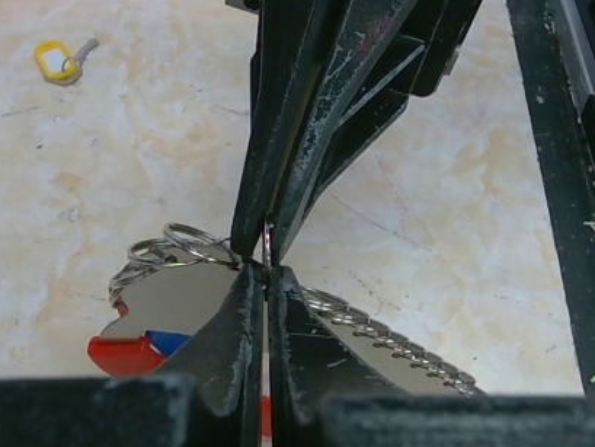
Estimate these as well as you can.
Question: What is the distance between the camera and the spot at [128, 85]? Round it. Tell me briefly.
Answer: 38 cm.

Question: I want to know how far the spot at [265, 77] is from the camera. Round it. Tell me briefly.
Answer: 14 cm from the camera.

Question: Quick one: depth of the spot at [131, 310]? Round it. Tell me briefly.
Answer: Roughly 17 cm.

Question: Which of these is closer to the viewer: the spot at [207, 312] or the spot at [581, 255]? Tell me briefly.
Answer: The nearer one is the spot at [207, 312].

Question: Does the camera see the spot at [461, 117] at a greater distance than the spot at [473, 339]?
Answer: Yes.

